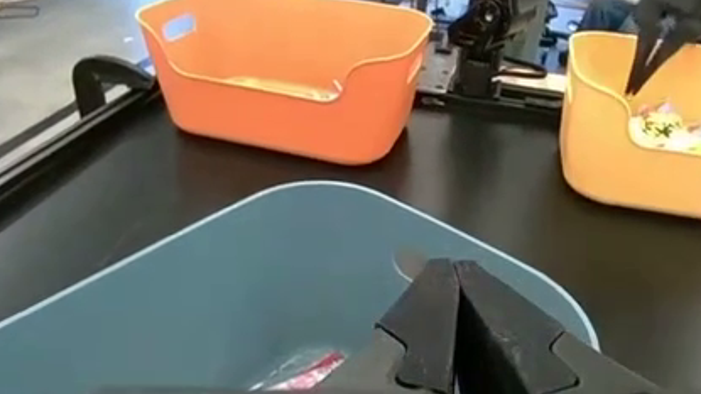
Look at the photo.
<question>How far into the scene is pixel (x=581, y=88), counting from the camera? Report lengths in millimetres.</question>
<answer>~471 mm</answer>
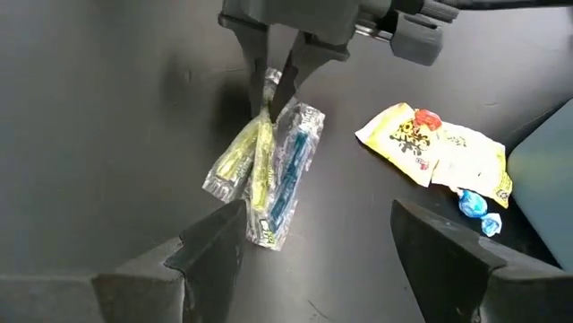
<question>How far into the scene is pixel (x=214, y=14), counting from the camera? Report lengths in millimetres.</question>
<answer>~246 mm</answer>
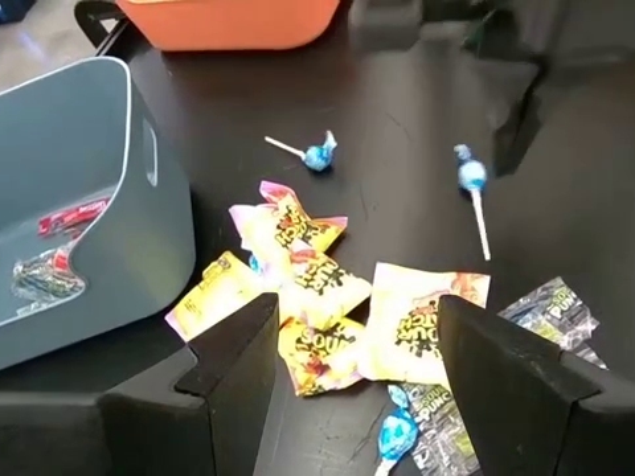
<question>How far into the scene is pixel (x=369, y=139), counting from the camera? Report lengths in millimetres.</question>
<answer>~379 mm</answer>
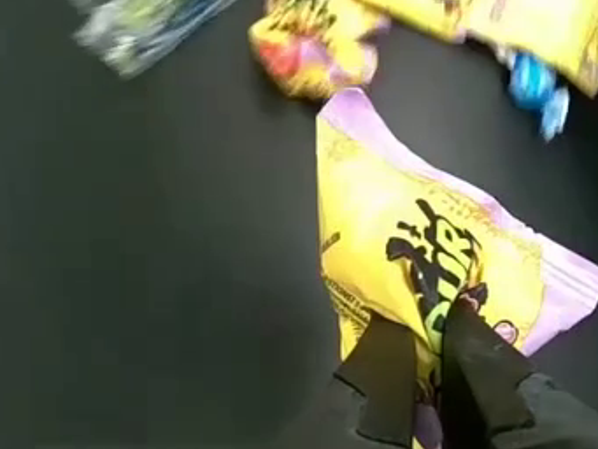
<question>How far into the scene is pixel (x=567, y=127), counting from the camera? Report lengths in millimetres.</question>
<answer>~290 mm</answer>
